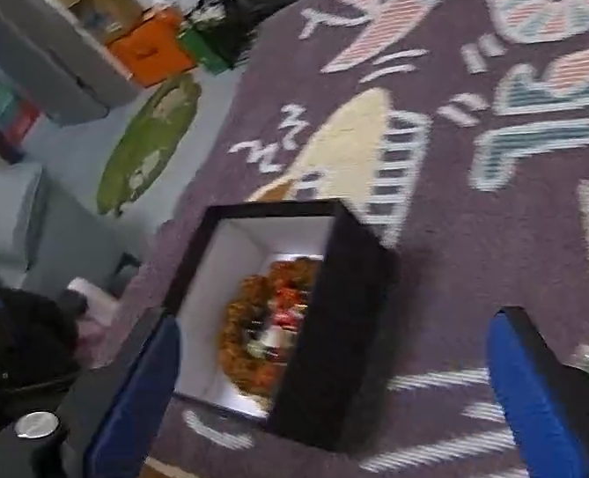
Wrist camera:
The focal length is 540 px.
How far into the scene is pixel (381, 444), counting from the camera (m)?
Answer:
around 0.246m
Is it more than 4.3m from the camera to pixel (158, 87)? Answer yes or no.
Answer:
no
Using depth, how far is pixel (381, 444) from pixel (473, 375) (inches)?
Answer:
around 2.2in
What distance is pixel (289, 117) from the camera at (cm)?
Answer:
around 43.5cm
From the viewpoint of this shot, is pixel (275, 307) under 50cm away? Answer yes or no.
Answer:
yes
